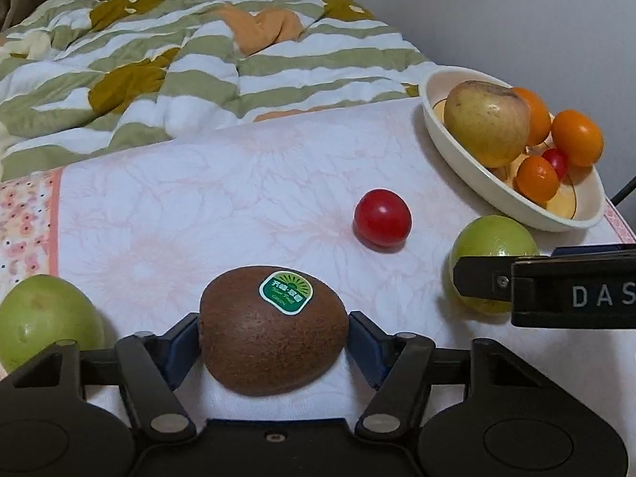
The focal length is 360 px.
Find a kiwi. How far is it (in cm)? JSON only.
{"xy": [271, 325], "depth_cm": 12.2}
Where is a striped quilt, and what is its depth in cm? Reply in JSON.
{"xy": [90, 78], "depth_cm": 55.9}
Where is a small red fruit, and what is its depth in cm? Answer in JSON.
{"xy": [557, 158], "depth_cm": 24.0}
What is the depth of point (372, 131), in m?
0.260
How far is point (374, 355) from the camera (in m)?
0.113
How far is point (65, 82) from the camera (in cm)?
54.5
